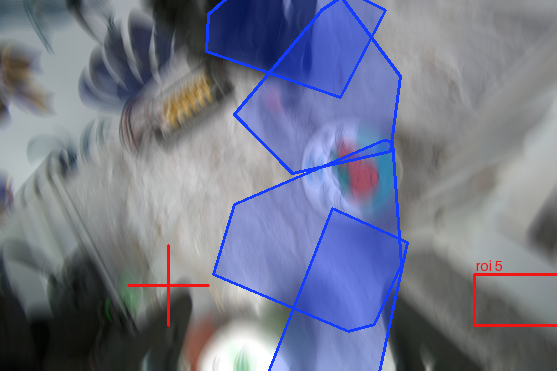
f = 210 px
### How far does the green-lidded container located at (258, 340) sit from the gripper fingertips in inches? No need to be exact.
3

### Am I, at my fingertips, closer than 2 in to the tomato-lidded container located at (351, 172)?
no

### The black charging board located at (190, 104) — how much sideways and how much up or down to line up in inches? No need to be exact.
left 6, up 2

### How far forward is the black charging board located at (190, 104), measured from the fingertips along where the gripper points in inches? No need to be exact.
11

